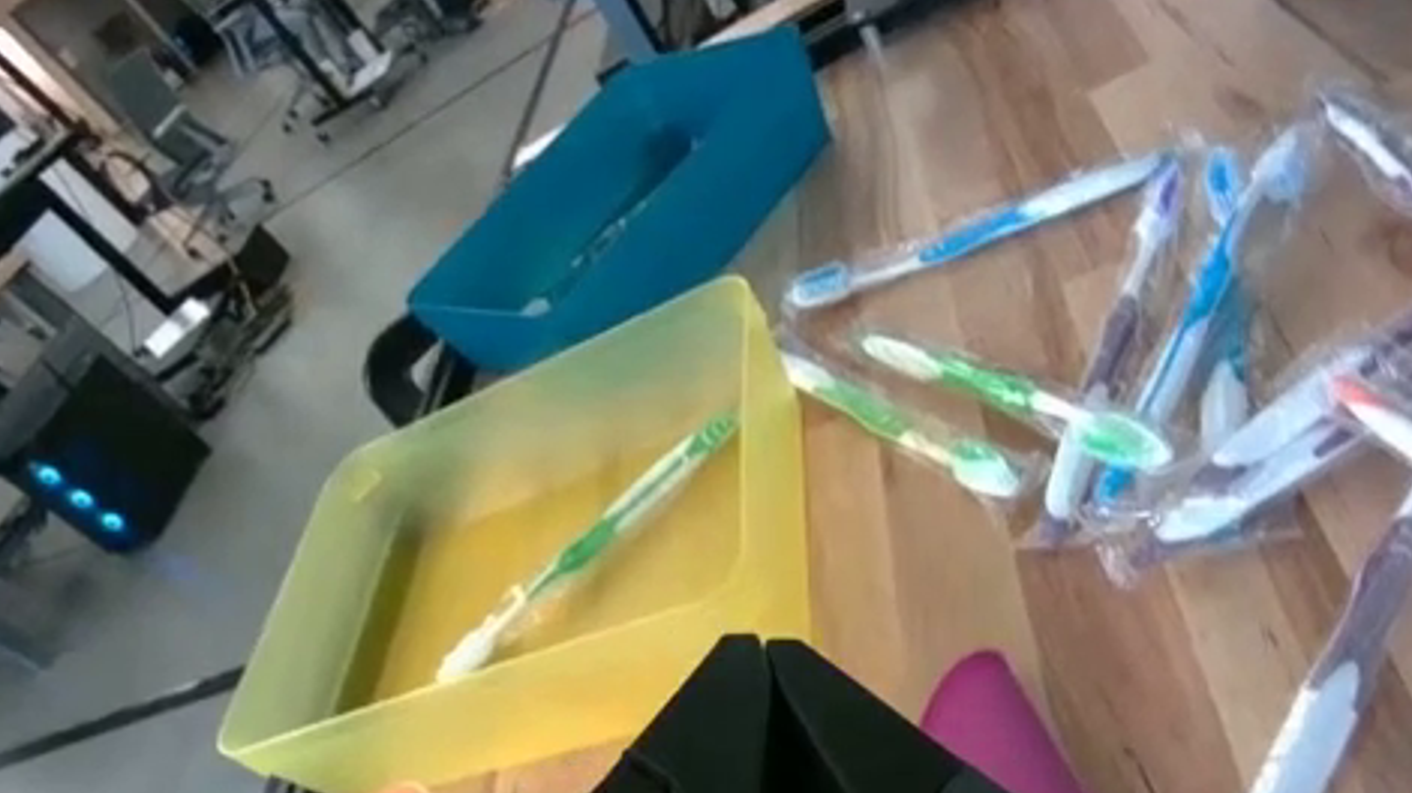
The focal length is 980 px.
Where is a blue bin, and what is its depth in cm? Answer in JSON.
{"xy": [563, 244], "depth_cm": 73.9}
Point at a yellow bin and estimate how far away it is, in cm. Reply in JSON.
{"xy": [455, 503], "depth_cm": 55.3}
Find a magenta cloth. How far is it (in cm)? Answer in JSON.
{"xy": [983, 719], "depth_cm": 30.1}
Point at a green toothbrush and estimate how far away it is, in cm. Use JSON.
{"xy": [683, 461], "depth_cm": 47.6}
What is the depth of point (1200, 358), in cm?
34.8
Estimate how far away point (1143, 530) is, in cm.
31.6
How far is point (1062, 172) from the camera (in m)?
0.48
